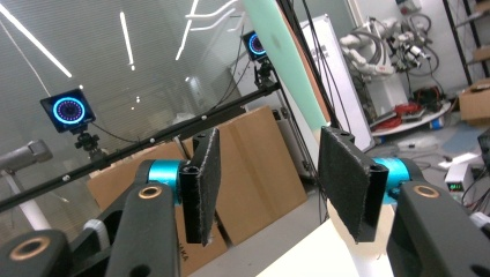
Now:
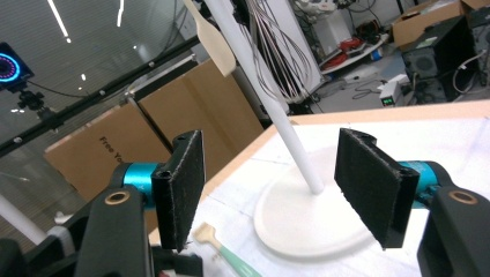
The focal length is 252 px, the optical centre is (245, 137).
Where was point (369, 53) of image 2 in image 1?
[428, 121]
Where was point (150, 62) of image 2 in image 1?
[203, 116]
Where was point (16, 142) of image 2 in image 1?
[64, 180]
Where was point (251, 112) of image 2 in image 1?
[292, 167]
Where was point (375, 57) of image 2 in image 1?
[434, 126]
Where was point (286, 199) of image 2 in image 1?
out of view
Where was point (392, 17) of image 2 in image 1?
[457, 86]
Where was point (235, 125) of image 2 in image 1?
[273, 178]
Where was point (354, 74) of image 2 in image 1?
[409, 141]
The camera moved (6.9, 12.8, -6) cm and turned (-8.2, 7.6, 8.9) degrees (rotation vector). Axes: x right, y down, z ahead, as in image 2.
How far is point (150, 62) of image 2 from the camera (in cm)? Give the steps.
In image 1: (203, 116)
Lens distortion: small
With the camera's turn undone = (203, 116) rotated by (8.2, -7.6, -8.9) degrees = (161, 88)
Disparity in y = 88 - 62 = 26 px
Pixels from centre = 88 - 137 = -49 px
Depth = (focal length · move down - pixels from centre · move ahead) / disparity = (252 · 12.8 - (-49) · (-6)) / 26 = (3225.6 - 294) / 26 = 2931.6 / 26 = 112.8 cm
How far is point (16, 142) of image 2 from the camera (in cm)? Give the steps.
In image 1: (64, 180)
Lens distortion: small
With the camera's turn undone = (64, 180) rotated by (8.2, -7.6, -8.9) degrees = (20, 179)
Disparity in y = 179 - 142 = 37 px
Pixels from centre = 179 - 137 = 42 px
Depth = (focal length · move down - pixels from centre · move ahead) / disparity = (252 · 12.8 - 42 · (-6)) / 37 = (3225.6 - (-252)) / 37 = 3477.6 / 37 = 94.0 cm
